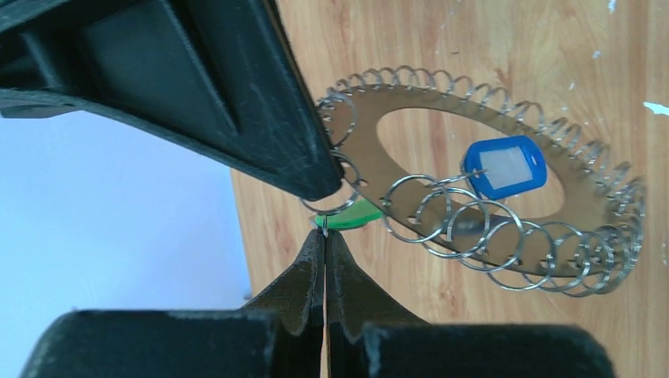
Which object lies further away from the lens, pixel (302, 12) or pixel (413, 129)?
(A) pixel (302, 12) (B) pixel (413, 129)
-> A
Which is nearer to us in this shot, pixel (541, 30) or pixel (176, 220)?
(A) pixel (541, 30) (B) pixel (176, 220)
-> A
I'd like the distance from the camera to pixel (469, 9).
(A) 11 centimeters (B) 29 centimeters (C) 17 centimeters (D) 47 centimeters
-> B
Give an estimate of the distance between pixel (453, 70) and pixel (413, 129).
(A) 12 centimeters (B) 6 centimeters (C) 2 centimeters (D) 3 centimeters
-> B
Tell me the distance from the camera to pixel (453, 70).
(A) 121 centimeters (B) 31 centimeters (C) 239 centimeters (D) 61 centimeters
-> B
i need the depth for pixel (176, 177)
(A) 126 centimeters (B) 65 centimeters
-> B
